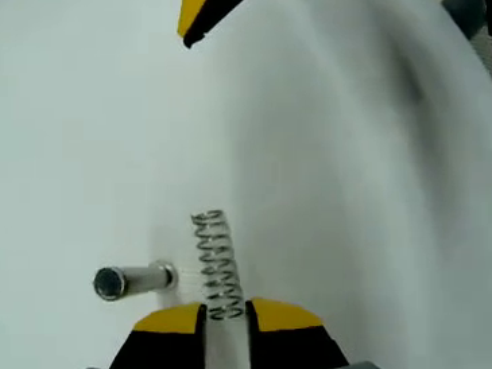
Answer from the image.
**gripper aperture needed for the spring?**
Measured across, the spring comes to 0.016 m.

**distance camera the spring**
The spring lies at roughly 0.127 m from the camera.

